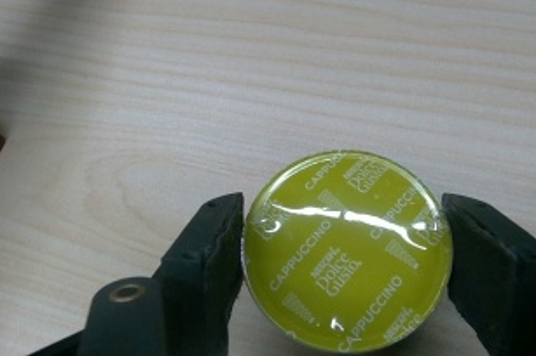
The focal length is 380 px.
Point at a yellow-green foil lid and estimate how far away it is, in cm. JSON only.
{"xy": [348, 245], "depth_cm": 8.1}
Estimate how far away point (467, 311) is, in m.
0.082
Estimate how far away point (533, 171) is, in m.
0.137
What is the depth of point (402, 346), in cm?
11.7
